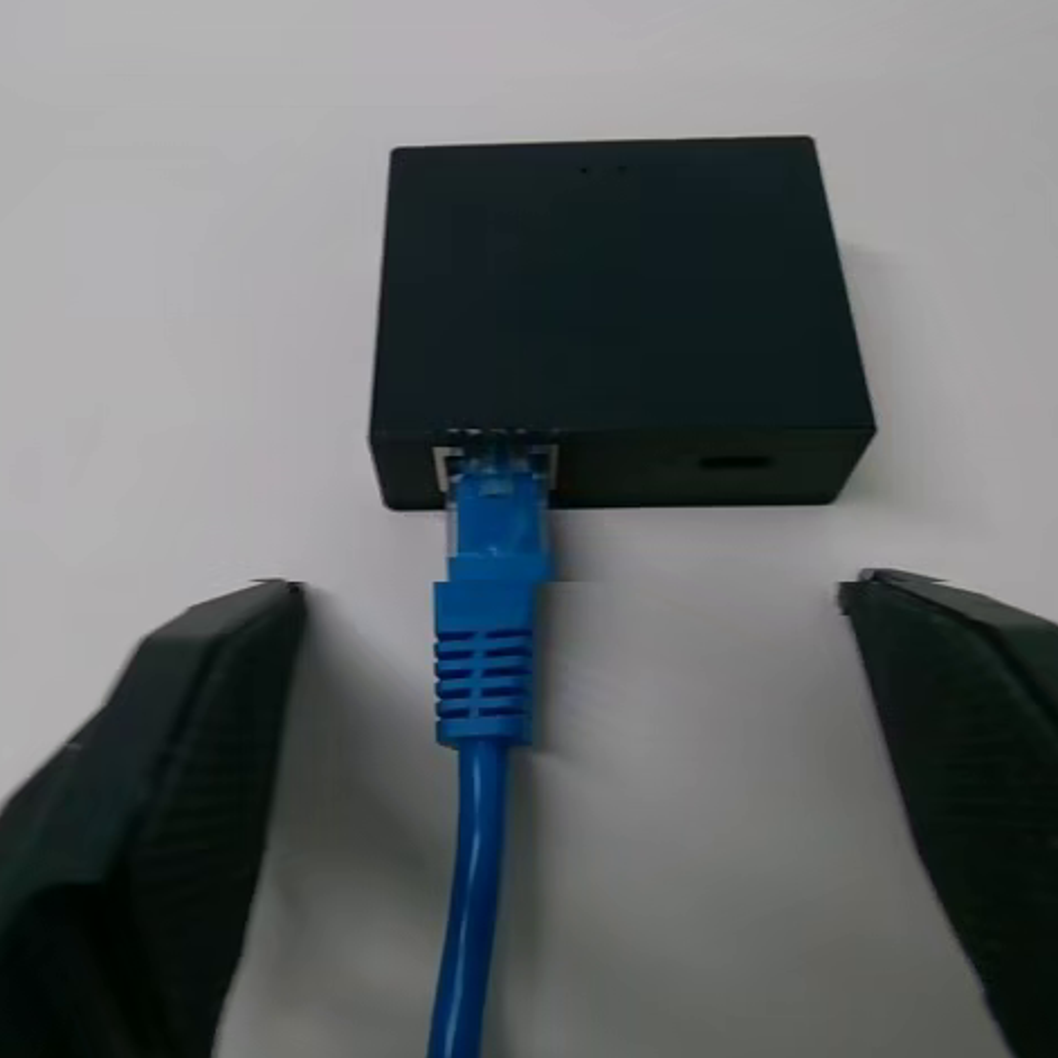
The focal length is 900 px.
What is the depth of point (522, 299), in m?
0.101
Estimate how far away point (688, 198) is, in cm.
10.7
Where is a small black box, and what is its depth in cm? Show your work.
Position in the image: (627, 306)
Edge pixels: (381, 326), (850, 320)
Apparent span = sqrt((850 - 381)**2 + (326 - 320)**2) = 469 px
True span ~ 5.2 cm
Depth = focal length * true span / apparent span = 900 * 5.2 / 469 = 10.0 cm
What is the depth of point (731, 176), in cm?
10.9
